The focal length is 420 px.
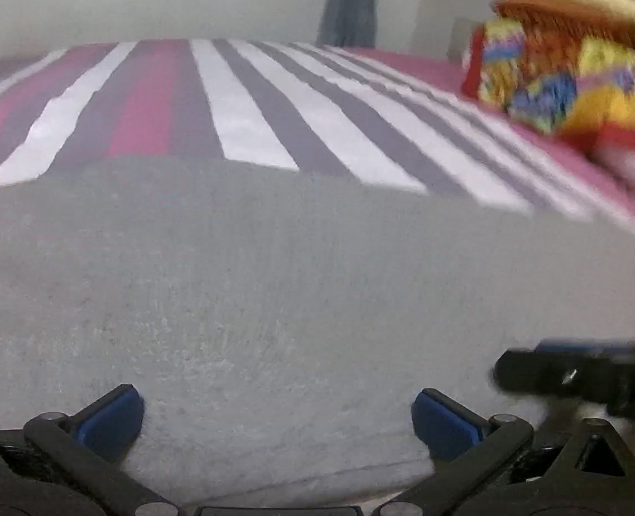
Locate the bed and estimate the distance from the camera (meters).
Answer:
(257, 97), 0.474 meters

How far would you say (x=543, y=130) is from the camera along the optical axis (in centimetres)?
64.5

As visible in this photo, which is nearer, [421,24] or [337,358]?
[337,358]

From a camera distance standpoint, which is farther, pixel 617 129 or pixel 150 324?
pixel 617 129

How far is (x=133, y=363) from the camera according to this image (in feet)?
0.429

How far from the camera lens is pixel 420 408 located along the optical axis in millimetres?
123

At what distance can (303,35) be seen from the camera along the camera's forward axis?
1.790 meters

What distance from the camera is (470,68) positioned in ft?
2.754

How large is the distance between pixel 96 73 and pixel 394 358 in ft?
2.133

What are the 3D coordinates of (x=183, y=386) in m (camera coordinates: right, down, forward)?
(-0.044, 0.043, 0.129)

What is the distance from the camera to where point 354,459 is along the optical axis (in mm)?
116

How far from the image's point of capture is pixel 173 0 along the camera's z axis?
1.486 metres

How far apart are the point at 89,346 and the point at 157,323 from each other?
2.8 centimetres

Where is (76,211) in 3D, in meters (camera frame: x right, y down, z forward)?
(-0.128, -0.027, 0.196)

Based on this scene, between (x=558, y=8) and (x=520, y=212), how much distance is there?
0.624 metres

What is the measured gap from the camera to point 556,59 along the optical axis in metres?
0.634

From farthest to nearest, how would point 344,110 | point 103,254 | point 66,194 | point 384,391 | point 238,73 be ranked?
point 238,73
point 344,110
point 66,194
point 103,254
point 384,391

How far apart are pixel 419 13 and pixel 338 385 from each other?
2.215 meters
